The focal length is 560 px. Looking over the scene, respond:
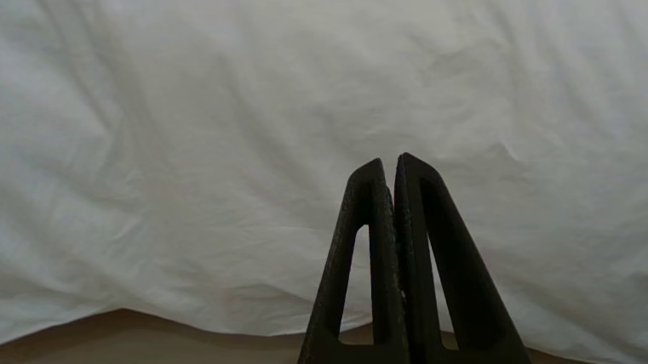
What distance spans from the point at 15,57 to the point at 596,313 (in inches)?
20.04

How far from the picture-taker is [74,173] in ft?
1.536

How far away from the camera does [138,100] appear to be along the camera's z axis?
1.395 feet

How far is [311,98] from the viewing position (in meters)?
0.399

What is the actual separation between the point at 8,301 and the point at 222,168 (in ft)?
1.082

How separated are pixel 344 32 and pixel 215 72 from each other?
0.095 metres

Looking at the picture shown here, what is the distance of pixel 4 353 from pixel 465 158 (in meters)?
0.735

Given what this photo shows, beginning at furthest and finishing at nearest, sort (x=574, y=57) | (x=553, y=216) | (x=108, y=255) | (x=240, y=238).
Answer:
(x=108, y=255)
(x=240, y=238)
(x=553, y=216)
(x=574, y=57)

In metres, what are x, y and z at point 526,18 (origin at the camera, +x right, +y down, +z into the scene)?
(0.140, -0.113, 0.387)

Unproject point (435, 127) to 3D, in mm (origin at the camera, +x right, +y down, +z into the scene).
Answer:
(80, -39, 402)

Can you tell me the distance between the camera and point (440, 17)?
391 millimetres

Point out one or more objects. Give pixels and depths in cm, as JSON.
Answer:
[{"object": "duvet", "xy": [341, 59], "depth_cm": 39.2}]

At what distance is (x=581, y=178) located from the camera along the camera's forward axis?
39.9 cm

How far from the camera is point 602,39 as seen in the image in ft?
1.250

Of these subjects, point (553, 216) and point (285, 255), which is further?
point (285, 255)

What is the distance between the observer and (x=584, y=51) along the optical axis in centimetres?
38.2

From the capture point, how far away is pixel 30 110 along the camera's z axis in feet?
1.464

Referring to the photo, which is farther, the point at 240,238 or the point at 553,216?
the point at 240,238
